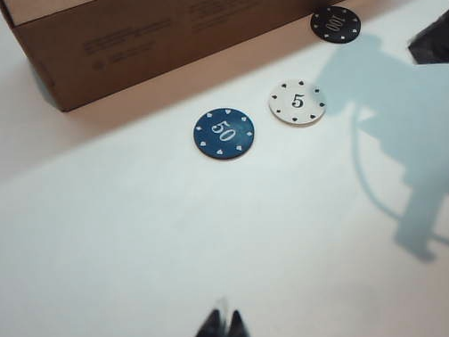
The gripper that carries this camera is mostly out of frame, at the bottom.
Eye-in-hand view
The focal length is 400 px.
**Question:** Find the gripper displacement, left-right and up-down in the camera view, that aligns it with the black chip near (336, 25). Answer in cm. Number only. Positive means right and down.
**Answer:** [6.2, -2.3]

**Question:** How far is it, along the gripper's heading, from the fingertips to the white chip near (297, 102) in cm? Number only.
**Answer:** 19.2

**Question:** Operator question: how far should I jog the arm left/right and up/down to center on the box near (104, 20) in cm? Number only. Positive means right and down.
**Answer:** [-8.2, -3.9]

**Question:** In the left-right direction, how far is the white chip near (297, 102) from the fingers in cm? Number only. Count right as positive.
**Answer:** 3.1

